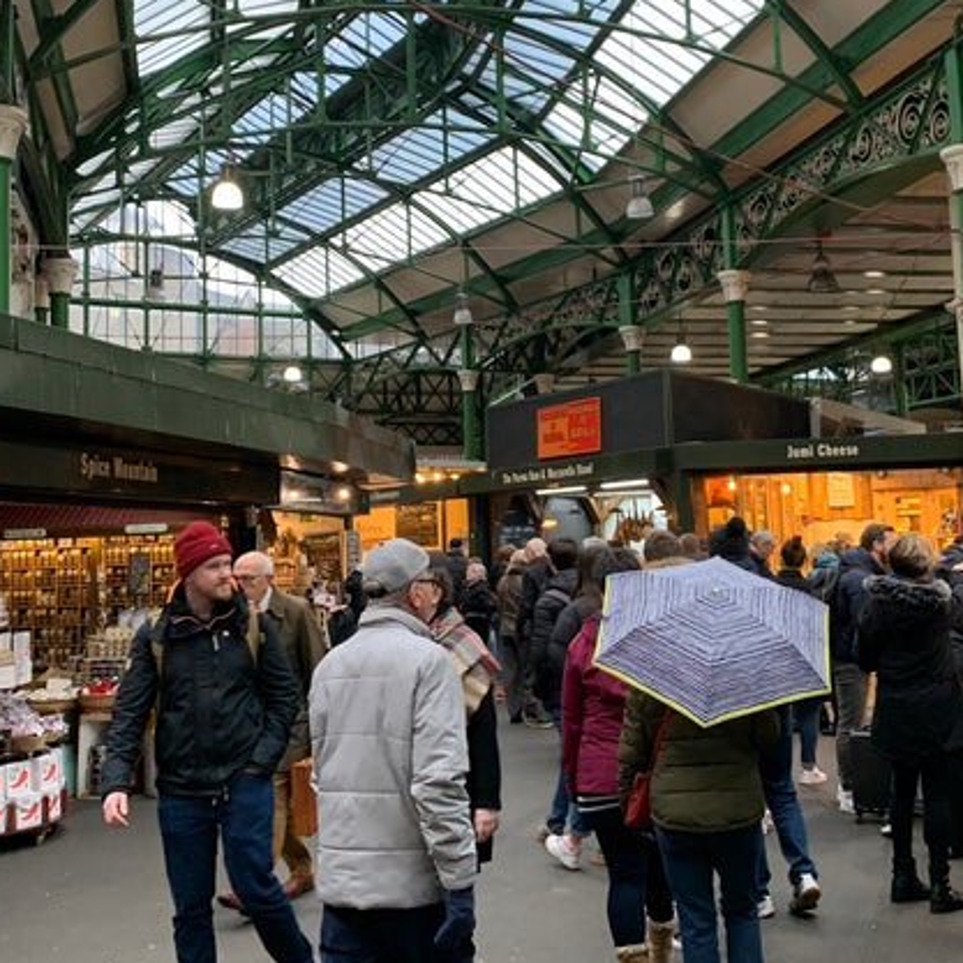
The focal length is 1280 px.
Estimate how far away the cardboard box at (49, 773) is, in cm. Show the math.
Edges: (47, 751), (54, 792)
Real span ≈ 25.2 cm
Span in the image = √((54 - 47)² + (792 - 751)²) = 42 px
Distance = focal length × real span / span in the image = 1280 × 25.2 / 42 = 768.0 cm
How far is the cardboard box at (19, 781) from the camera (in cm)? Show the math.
Edges: (16, 761), (16, 799)
Real span ≈ 22.7 cm
Span in the image = 799 - 761 = 38 px
Distance = focal length × real span / span in the image = 1280 × 22.7 / 38 = 764.6 cm
